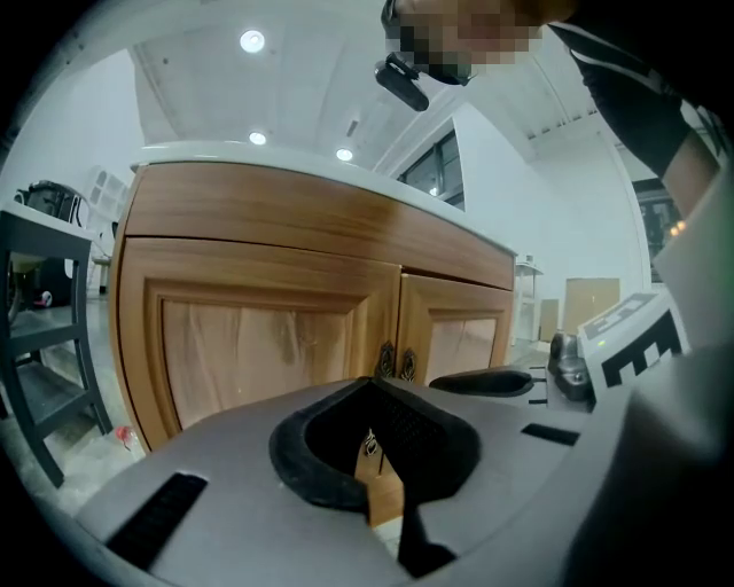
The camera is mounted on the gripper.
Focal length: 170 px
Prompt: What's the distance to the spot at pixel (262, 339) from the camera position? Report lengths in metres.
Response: 0.131 metres.

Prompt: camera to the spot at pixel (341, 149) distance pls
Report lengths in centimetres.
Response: 461.0 centimetres.

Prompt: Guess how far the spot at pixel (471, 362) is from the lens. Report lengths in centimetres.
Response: 24.3 centimetres.

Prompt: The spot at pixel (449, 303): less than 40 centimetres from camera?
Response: Yes.

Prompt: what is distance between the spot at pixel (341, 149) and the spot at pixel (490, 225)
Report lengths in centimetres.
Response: 507.2 centimetres.

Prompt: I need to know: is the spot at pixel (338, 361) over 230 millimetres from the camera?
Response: No.

